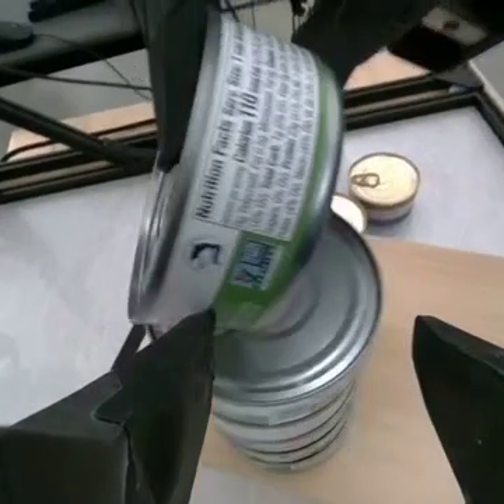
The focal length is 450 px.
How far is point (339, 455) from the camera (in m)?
0.273
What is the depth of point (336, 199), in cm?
53.1
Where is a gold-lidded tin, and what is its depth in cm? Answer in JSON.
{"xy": [385, 177], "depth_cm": 54.0}
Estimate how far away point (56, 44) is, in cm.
80.4
